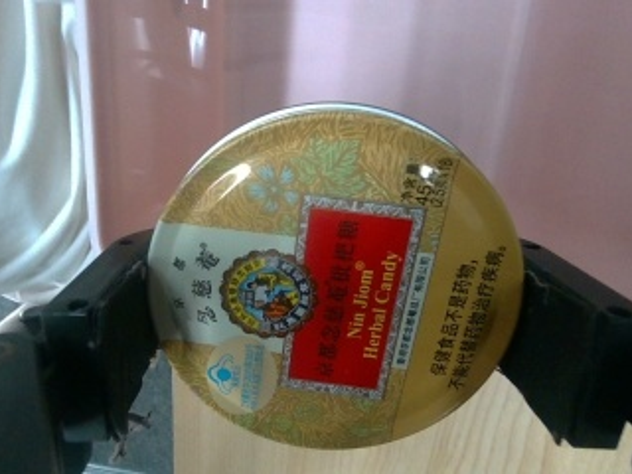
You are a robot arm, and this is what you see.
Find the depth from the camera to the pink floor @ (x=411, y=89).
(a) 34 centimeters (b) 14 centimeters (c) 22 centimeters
(c) 22 centimeters
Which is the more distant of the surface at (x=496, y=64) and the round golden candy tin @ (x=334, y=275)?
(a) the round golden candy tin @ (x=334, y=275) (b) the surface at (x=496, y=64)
(b) the surface at (x=496, y=64)
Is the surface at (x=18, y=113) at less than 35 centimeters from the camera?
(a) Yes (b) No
(a) Yes
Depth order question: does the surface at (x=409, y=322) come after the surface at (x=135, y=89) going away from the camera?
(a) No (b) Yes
(a) No
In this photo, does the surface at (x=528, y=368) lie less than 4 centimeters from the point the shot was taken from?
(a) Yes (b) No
(b) No
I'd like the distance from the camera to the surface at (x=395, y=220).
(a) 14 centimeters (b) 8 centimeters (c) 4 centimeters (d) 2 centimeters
(b) 8 centimeters
